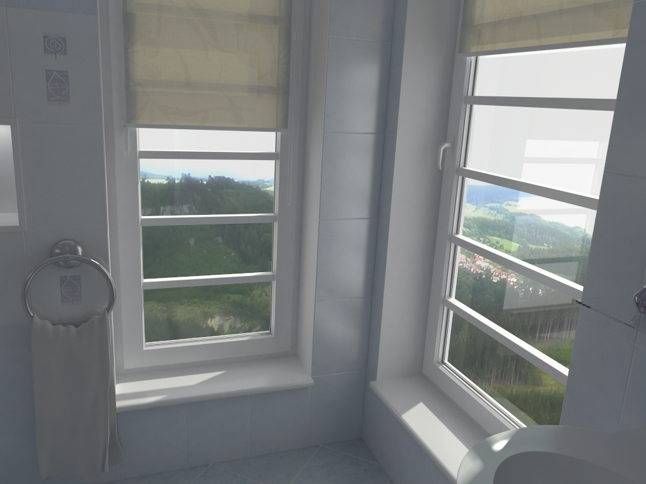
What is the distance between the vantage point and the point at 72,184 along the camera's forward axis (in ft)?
5.99

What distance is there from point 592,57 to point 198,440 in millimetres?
1900

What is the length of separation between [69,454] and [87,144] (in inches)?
42.8

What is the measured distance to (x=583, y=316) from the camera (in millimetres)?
1259

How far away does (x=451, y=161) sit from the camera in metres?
2.08

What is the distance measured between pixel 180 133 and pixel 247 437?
1242mm

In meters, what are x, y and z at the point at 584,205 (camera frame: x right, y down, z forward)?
(0.70, -0.10, 1.51)

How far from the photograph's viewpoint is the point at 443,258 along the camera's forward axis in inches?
84.7

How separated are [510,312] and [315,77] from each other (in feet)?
3.63

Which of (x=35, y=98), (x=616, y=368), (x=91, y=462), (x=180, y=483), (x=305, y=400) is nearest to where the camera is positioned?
(x=616, y=368)

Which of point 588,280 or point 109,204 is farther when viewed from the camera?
point 109,204

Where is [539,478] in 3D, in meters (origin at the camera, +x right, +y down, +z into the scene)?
(0.40, 0.44, 1.04)

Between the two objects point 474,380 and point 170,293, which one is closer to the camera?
point 474,380

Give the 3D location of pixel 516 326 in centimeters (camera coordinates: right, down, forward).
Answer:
(62, 27, 179)

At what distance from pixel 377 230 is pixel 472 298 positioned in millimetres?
467

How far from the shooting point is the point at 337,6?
6.47 feet

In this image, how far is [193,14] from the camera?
6.49 ft

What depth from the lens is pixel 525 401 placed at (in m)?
1.77

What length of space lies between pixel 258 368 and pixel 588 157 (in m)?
1.52

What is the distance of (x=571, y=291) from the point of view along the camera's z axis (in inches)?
61.5

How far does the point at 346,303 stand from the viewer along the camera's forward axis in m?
2.29

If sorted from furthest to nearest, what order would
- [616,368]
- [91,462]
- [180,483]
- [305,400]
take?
1. [305,400]
2. [180,483]
3. [91,462]
4. [616,368]

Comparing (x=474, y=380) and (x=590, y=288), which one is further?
(x=474, y=380)
